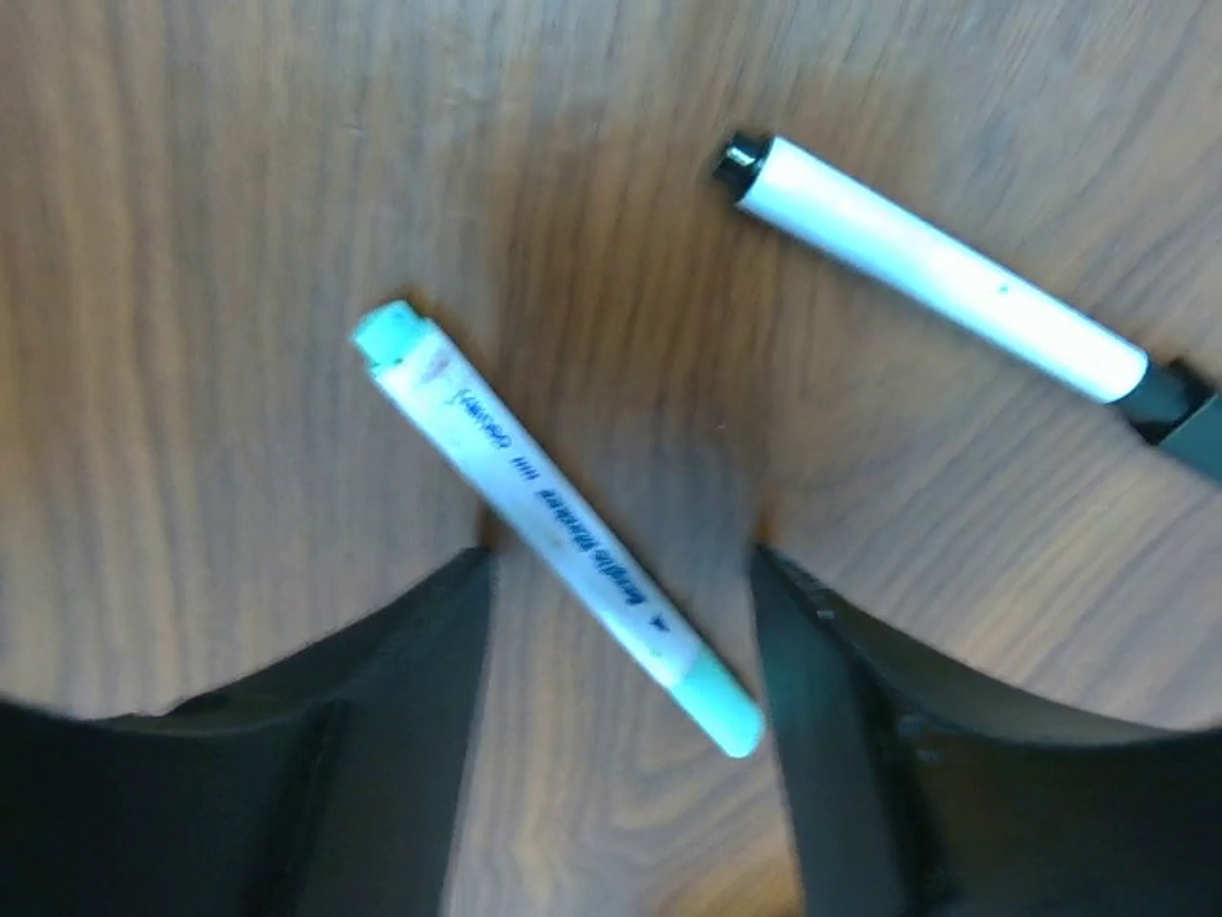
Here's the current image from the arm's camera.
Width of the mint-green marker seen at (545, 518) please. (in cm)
About 1.3 cm.

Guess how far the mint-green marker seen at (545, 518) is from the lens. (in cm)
About 13.6 cm.

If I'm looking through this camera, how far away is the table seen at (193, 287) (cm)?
About 12.2 cm.

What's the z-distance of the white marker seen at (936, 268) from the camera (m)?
About 0.105 m.

